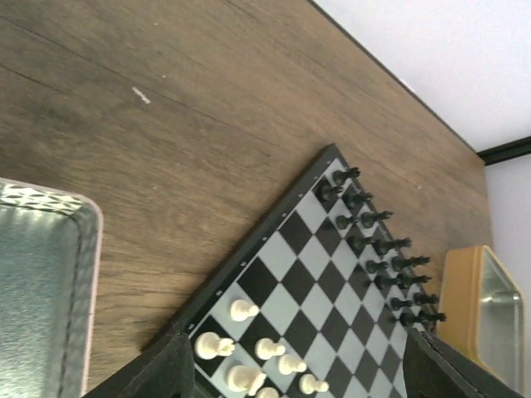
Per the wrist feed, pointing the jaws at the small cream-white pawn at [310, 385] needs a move down.
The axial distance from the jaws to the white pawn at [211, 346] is 11.5 cm.
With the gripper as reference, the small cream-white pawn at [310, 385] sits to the right.
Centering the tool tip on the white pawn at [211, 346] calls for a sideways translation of 5.9 cm left.
